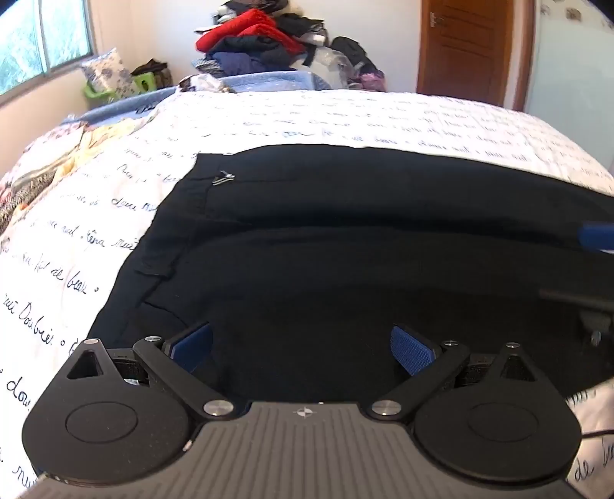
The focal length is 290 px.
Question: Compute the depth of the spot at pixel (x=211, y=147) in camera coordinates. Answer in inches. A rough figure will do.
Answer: 17 inches

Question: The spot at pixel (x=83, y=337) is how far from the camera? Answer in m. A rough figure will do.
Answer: 0.19 metres

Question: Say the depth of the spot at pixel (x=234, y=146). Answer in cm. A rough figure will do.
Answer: 42 centimetres

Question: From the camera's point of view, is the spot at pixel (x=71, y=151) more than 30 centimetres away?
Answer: yes

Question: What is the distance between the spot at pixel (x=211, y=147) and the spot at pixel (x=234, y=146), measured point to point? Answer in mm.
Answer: 41 millimetres

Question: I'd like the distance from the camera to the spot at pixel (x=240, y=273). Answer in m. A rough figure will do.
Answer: 0.22 metres

